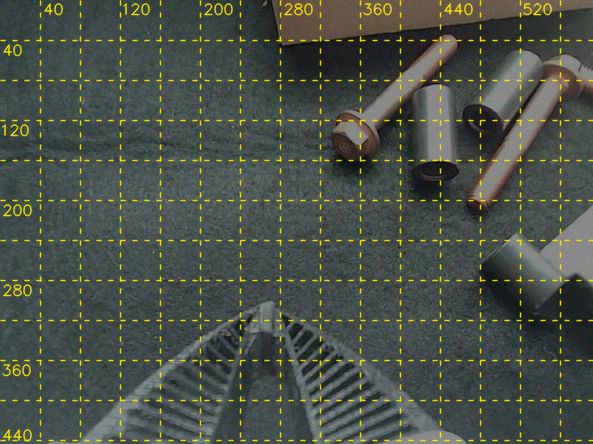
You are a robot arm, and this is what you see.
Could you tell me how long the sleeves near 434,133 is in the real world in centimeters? 3.6 cm
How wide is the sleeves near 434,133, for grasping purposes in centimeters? 1.6 cm
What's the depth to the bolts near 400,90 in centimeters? 17.8 cm
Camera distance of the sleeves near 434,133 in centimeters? 16.8 cm
